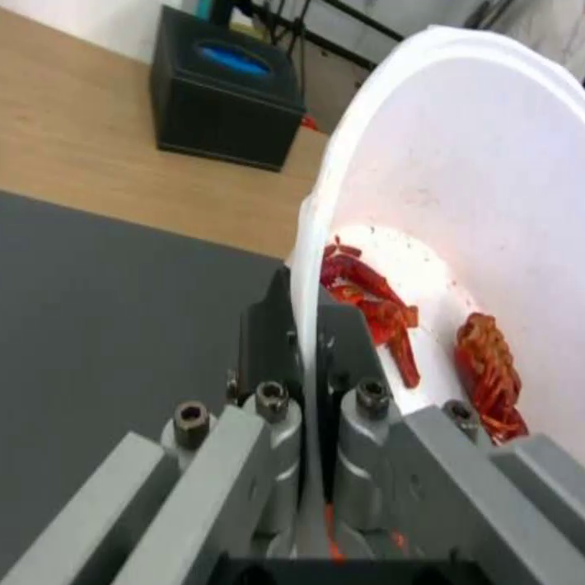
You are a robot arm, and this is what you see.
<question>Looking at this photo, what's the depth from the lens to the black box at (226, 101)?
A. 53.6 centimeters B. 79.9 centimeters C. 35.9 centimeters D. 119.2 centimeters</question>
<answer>A.</answer>
